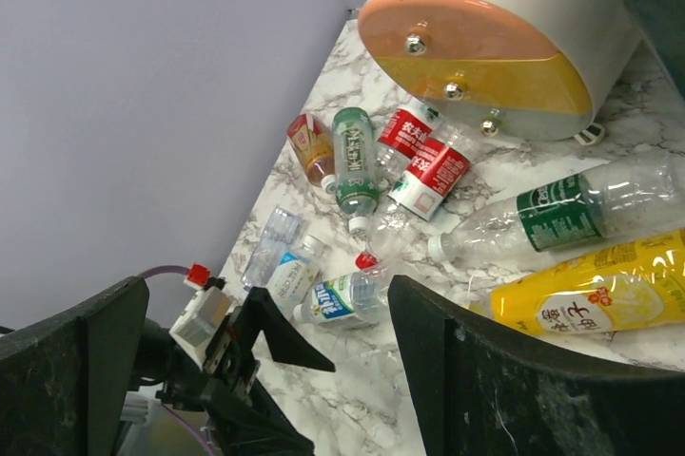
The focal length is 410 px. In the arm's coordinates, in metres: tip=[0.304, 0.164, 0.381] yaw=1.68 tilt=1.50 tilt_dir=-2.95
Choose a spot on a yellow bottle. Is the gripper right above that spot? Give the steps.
Yellow bottle: pixel (613, 290)
Where the gripper would land: (589, 407)
Offset right in the image ~ 0.062 m
Offset up in the image ~ 0.069 m
Image right, in the arm's axes = (cos(yaw), sin(yaw)) = (cos(1.68), sin(1.68)) = (-0.109, 0.994)
Image up, in the arm's axes = (-sin(yaw), cos(yaw)) = (-0.994, -0.109)
Move = offset right * image right + offset up * image up = 0.062 * (-0.109, 0.994) + 0.069 * (-0.994, -0.109) = (-0.075, 0.054) m
New position = tip + move = (0.304, 0.164) + (-0.075, 0.054) = (0.229, 0.218) m
Distance to move = sqrt((-0.075)**2 + 0.054**2) = 0.092 m
Lined up (within 0.02 m)? 0.092 >= 0.02, so no
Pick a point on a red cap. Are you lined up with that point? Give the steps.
Red cap: pixel (366, 260)
Where the gripper would land: (589, 407)
Offset right in the image ~ -0.178 m
Offset up in the image ~ 0.207 m
Image right, in the arm's axes = (cos(yaw), sin(yaw)) = (cos(1.68), sin(1.68)) = (-0.109, 0.994)
Image up, in the arm's axes = (-sin(yaw), cos(yaw)) = (-0.994, -0.109)
Move = offset right * image right + offset up * image up = -0.178 * (-0.109, 0.994) + 0.207 * (-0.994, -0.109) = (-0.186, -0.199) m
New position = tip + move = (0.304, 0.164) + (-0.186, -0.199) = (0.118, -0.035) m
Distance to move = sqrt((-0.186)**2 + (-0.199)**2) = 0.272 m
Lined up (within 0.02 m)? 0.272 >= 0.02, so no
